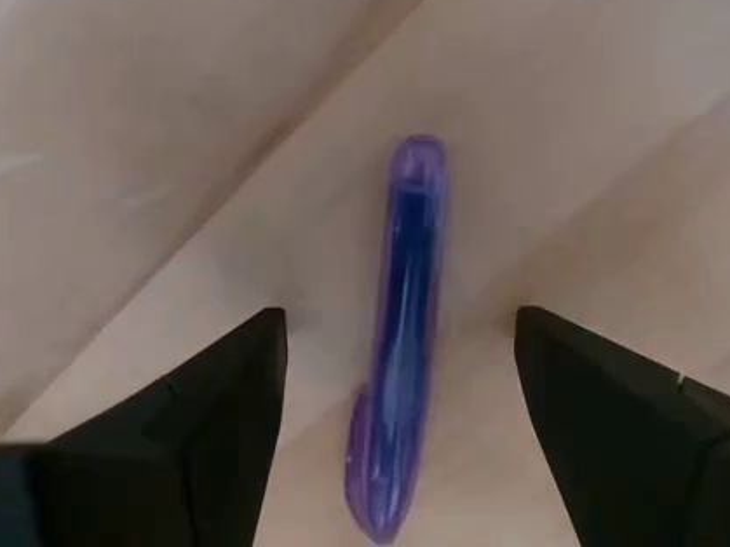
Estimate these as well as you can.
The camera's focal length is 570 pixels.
gripper lateral delta to the purple marker @ <396, 330>: 0.2 centimetres left
up/down move to align with the purple marker @ <396, 330> (tool frame): 0.1 centimetres up
